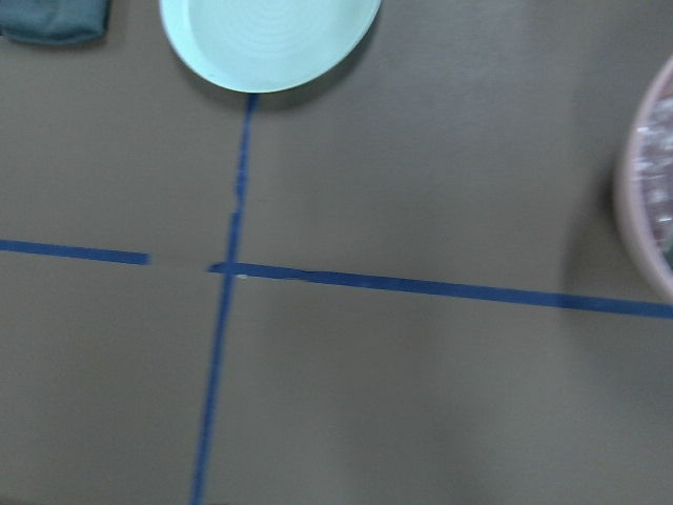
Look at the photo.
Q: Is the spot at (48, 403) less than 90 cm out from the lens?
(A) Yes (B) No
A: A
Q: the spot at (461, 323) vs the spot at (40, 144), which is further away
(A) the spot at (40, 144) (B) the spot at (461, 323)
A: A
Q: From the spot at (48, 403), how far is the spot at (40, 144)?
(A) 99.4 cm (B) 206.7 cm (C) 23.0 cm (D) 47.8 cm
A: C
Q: From the camera, how far is the spot at (347, 49)?
(A) 62.8 cm (B) 38.1 cm (C) 171.2 cm (D) 103.7 cm
A: B
Q: which of the spot at (158, 317) and the spot at (588, 195) does the camera see from farther away
(A) the spot at (588, 195) (B) the spot at (158, 317)
A: B
